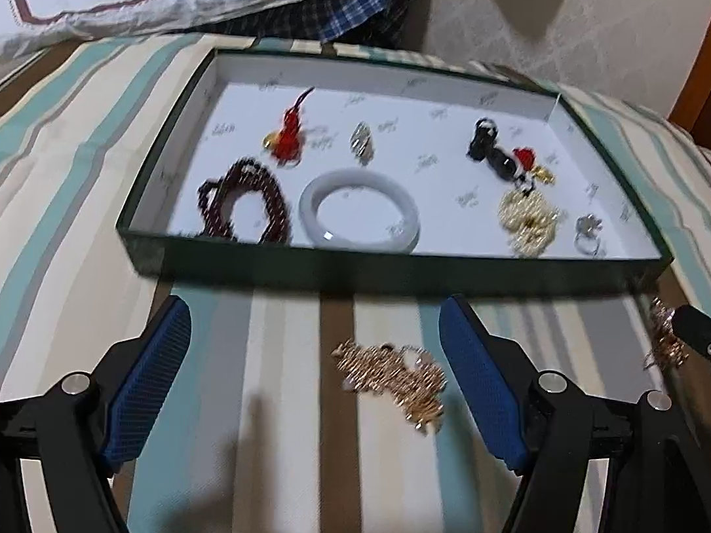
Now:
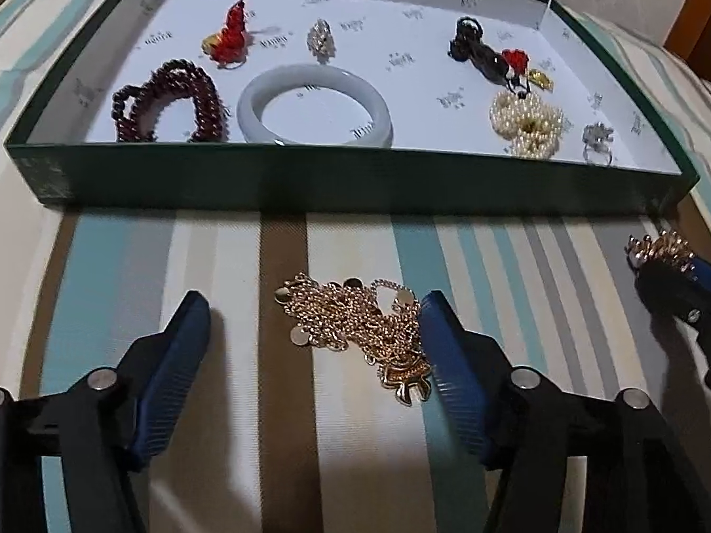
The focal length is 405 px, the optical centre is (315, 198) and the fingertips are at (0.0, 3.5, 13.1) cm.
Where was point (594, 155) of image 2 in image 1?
[584, 242]
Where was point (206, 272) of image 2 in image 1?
[278, 337]
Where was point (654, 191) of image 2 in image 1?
[634, 272]
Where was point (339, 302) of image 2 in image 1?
[378, 361]
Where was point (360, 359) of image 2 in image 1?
[391, 402]
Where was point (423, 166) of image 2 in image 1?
[443, 265]
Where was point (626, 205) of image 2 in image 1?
[608, 284]
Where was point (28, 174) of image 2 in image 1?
[133, 252]
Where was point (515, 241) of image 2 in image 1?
[512, 320]
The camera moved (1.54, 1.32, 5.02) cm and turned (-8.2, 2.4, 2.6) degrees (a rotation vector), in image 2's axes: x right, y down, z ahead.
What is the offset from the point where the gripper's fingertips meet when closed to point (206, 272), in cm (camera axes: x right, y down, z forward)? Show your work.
In image 1: (278, 337)
Lens distortion: small
Without the rotation = (278, 337) rotated by (8.2, -2.4, -2.6) degrees = (267, 277)
Disparity in x = 267 − 206 = 61 px
Pixels from centre = 267 − 315 = -48 px
Depth = (focal length × move right − pixels from centre × move ahead) / disparity = (405 × 1.54 − (-48) × 5.02) / 61 = (623.7 − (-240.96)) / 61 = 864.66 / 61 = 14.2 cm
Right of the camera ≈ -4.0 cm
Down from the camera ≈ 2.7 cm
From the fingertips = (right, down, depth) − fingertips = (-4.0, 2.7, 14.2) − (0.0, 3.5, 13.1) = (-4.0, -0.8, 1.1) cm
Is that point where the fingertips would close? maybe
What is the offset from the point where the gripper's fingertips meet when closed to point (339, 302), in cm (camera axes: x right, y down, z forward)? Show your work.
In image 1: (378, 361)
Lens distortion: too large to triangulate
Estimated depth ≈ 13.1 cm
Right of the camera = (x − centre x) × depth / focal length = (339 − 315) × 13.1 / 405 = 0.8 cm
Down from the camera = (y − centre y) × depth / focal length = (302 − 198) × 13.1 / 405 = 3.4 cm
From the fingertips = (right, down, depth) − fingertips = (0.8, 3.4, 13.1) − (0.0, 3.5, 13.1) = (0.8, -0.1, 0.0) cm
Is that point where the fingertips would close? yes
